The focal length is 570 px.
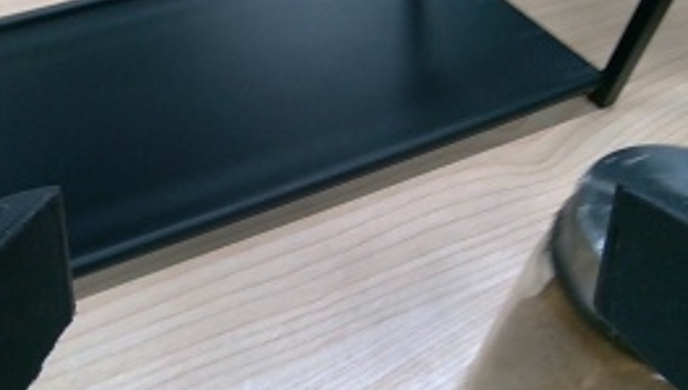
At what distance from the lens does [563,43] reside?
35.2 cm

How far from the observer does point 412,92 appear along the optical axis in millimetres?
315

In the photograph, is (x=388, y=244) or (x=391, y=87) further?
(x=391, y=87)

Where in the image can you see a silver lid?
(595, 213)

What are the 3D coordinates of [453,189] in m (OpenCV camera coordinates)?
(0.052, -0.003, 0.287)

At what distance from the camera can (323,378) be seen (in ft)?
0.720

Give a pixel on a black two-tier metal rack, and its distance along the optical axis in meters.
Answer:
[176, 108], 0.297 meters

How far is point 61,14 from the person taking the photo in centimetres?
34.2

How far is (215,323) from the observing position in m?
0.230

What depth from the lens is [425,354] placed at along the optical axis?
23.0cm

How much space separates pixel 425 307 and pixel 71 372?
0.471 ft

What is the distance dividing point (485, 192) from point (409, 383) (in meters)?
0.107

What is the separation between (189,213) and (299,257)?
0.176ft

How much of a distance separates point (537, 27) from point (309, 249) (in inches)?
8.40

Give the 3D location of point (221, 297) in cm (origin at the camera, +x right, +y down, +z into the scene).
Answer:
(-5.2, 4.3, 23.7)

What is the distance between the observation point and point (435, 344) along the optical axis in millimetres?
233

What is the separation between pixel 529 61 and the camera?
340 millimetres

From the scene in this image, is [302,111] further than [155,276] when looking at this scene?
Yes
